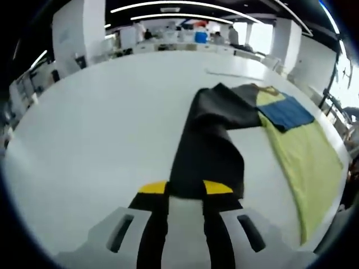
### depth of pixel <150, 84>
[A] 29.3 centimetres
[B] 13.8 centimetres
[A] 29.3 centimetres

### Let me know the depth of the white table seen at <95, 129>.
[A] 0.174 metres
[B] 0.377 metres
[A] 0.174 metres

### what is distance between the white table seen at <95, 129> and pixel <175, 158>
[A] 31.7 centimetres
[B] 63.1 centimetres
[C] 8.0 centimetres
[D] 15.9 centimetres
[D] 15.9 centimetres

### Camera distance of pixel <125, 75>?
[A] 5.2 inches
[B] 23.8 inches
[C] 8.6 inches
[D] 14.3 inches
[D] 14.3 inches

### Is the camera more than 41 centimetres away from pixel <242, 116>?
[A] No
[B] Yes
[A] No

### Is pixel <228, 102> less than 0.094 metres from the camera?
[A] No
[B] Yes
[A] No

